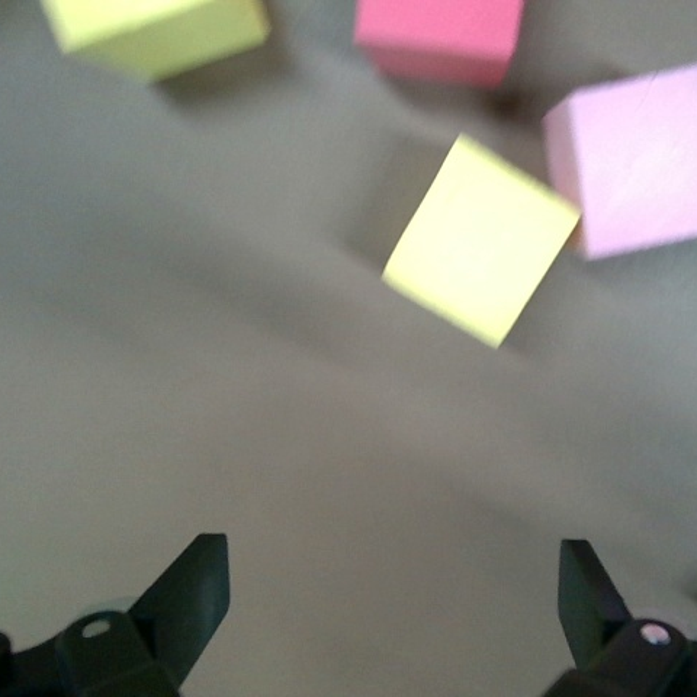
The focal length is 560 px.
i wonder if the yellow block @ 479,241 is wider than 1.1 in
(Y/N) Y
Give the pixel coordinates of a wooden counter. wooden counter not found
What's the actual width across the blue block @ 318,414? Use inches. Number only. no blue block in this image
